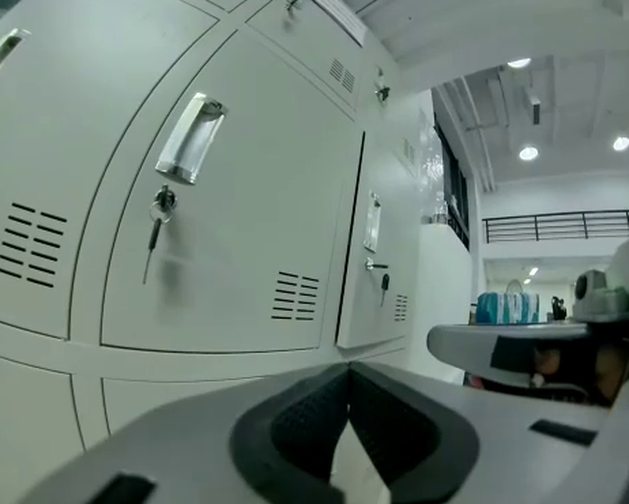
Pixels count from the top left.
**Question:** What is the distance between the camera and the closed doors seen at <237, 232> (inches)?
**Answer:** 8.8

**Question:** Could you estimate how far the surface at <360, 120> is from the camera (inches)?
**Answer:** 15.1

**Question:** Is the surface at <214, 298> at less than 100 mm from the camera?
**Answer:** nope

